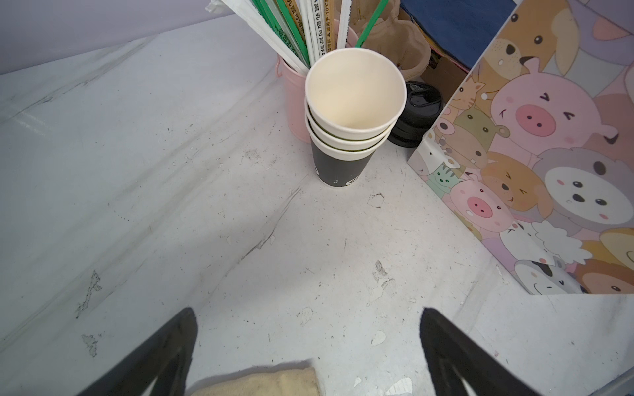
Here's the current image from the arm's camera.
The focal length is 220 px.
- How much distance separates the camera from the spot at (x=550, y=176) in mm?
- 188 mm
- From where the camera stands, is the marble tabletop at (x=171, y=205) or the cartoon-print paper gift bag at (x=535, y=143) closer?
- the cartoon-print paper gift bag
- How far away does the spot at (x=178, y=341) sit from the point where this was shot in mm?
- 80 mm
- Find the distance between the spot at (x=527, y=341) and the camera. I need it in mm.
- 250 mm
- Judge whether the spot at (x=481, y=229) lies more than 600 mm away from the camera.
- no
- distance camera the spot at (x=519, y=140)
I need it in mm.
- 191 mm
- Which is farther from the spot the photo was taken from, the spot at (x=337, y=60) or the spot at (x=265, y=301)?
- the spot at (x=265, y=301)
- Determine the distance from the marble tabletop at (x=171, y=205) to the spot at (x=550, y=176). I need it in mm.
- 412 mm
